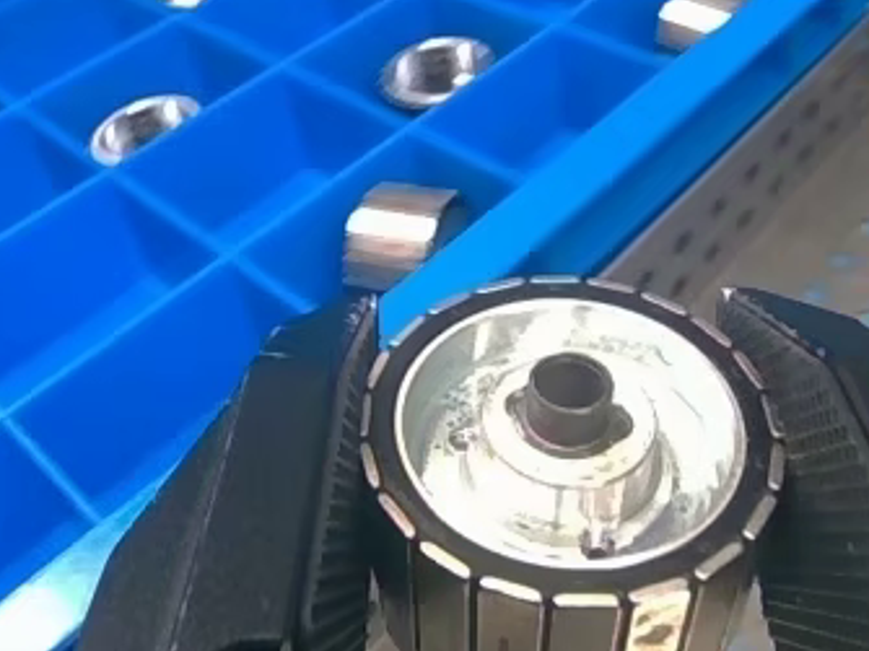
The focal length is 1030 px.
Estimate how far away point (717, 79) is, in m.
0.246
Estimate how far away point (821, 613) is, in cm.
7.4
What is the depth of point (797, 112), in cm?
27.0
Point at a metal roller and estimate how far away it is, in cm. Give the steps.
Location: (403, 224)
Edges: (342, 272), (442, 189)
Apparent size = √((442 - 342)² + (272 - 189)²) = 130 px
Actual size ≈ 3.2 cm
Distance from the camera = focal length · actual size / apparent size = 1030 · 3.2 / 130 = 25.4 cm
